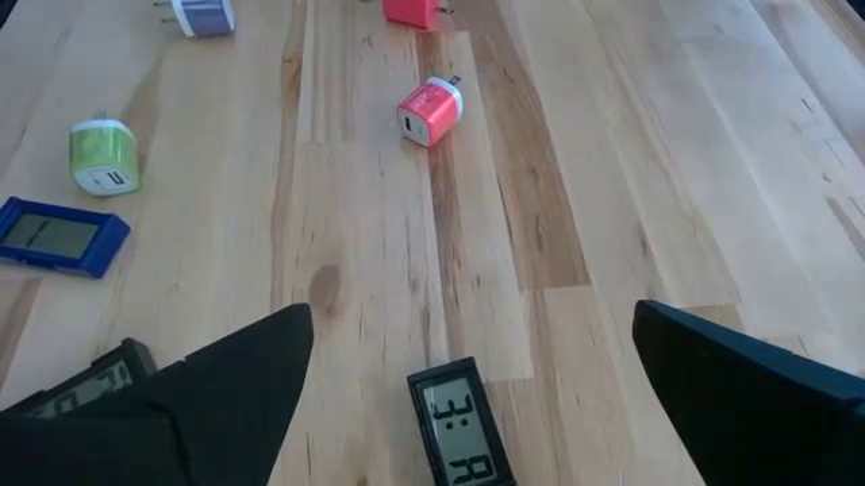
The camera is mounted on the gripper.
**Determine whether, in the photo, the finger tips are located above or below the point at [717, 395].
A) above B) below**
A) above

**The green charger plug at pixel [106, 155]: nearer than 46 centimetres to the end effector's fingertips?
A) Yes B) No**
A) Yes

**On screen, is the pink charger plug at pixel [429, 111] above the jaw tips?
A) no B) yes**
B) yes

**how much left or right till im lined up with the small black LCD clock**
left: 0.4 centimetres

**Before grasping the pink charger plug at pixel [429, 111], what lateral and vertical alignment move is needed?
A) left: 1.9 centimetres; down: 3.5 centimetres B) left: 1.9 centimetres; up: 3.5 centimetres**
B) left: 1.9 centimetres; up: 3.5 centimetres

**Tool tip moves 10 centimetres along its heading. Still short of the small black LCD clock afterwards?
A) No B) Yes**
A) No

